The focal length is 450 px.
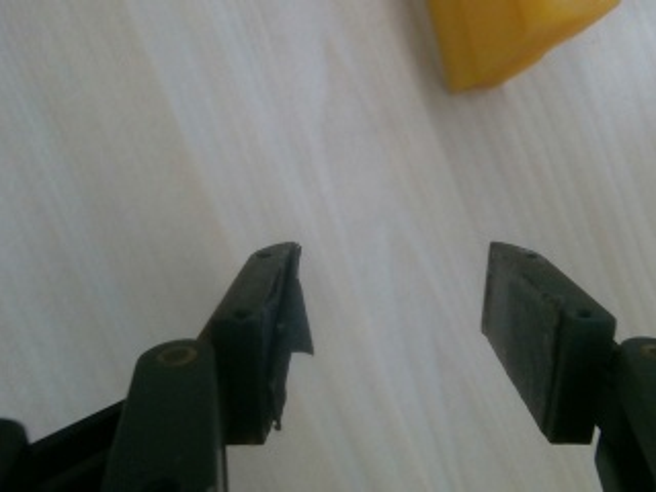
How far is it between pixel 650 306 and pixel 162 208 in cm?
24.0

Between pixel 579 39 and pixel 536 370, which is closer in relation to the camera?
pixel 536 370

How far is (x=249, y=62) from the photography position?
0.607 ft

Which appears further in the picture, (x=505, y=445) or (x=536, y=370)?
(x=505, y=445)

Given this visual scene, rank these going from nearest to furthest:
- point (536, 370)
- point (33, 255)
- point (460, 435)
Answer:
point (536, 370), point (33, 255), point (460, 435)

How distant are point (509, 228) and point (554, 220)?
0.082ft

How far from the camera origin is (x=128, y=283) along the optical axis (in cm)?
17.8

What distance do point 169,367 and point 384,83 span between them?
0.164m

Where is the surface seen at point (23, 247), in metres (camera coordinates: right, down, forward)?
(-0.113, 0.000, 0.171)

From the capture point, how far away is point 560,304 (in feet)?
0.236

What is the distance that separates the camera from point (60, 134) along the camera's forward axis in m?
0.173

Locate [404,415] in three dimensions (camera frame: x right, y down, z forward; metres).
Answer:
(0.035, 0.076, 0.197)

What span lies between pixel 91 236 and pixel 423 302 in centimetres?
13.9

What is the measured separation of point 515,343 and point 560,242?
14.8 centimetres

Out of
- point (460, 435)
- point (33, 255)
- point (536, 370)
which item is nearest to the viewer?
point (536, 370)

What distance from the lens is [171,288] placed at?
180 millimetres

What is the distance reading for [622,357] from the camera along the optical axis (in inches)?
2.55

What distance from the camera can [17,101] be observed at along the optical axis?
0.171 m

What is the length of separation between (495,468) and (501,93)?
0.581 ft

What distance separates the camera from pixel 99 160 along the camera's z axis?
176 mm

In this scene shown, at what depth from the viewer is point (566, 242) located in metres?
0.212

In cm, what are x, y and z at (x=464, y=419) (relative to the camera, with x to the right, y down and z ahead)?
(6.3, 8.0, 20.2)

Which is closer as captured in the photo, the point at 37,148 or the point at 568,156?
the point at 37,148
